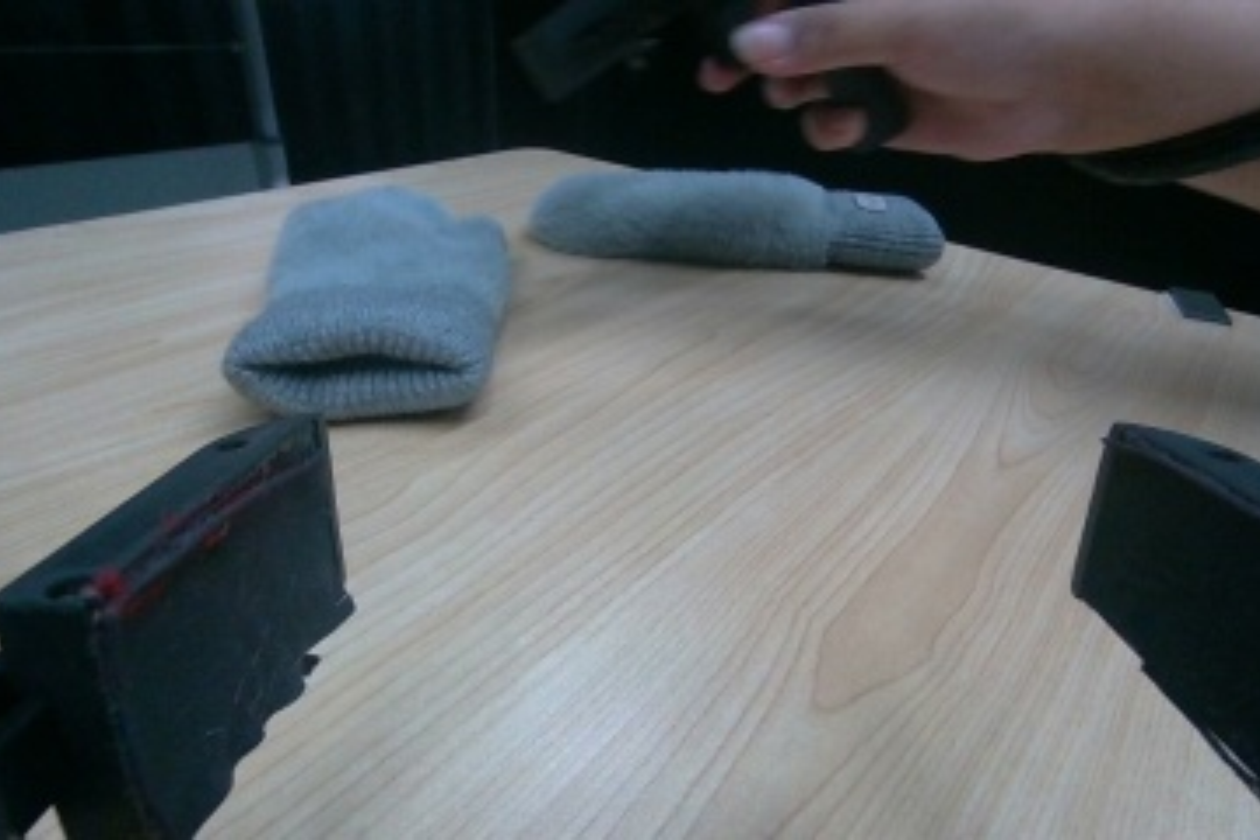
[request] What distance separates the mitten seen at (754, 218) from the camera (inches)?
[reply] 15.7 inches
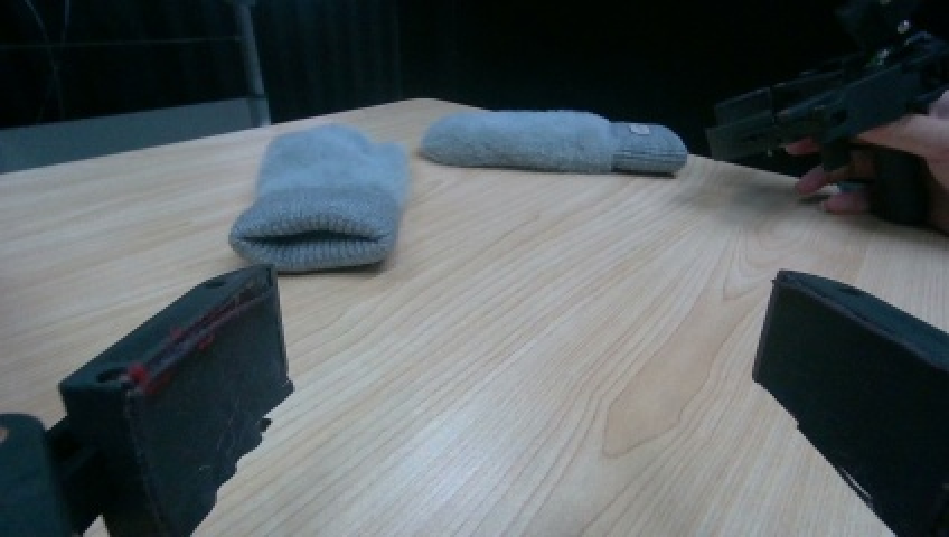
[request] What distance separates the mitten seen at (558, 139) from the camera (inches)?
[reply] 15.6 inches
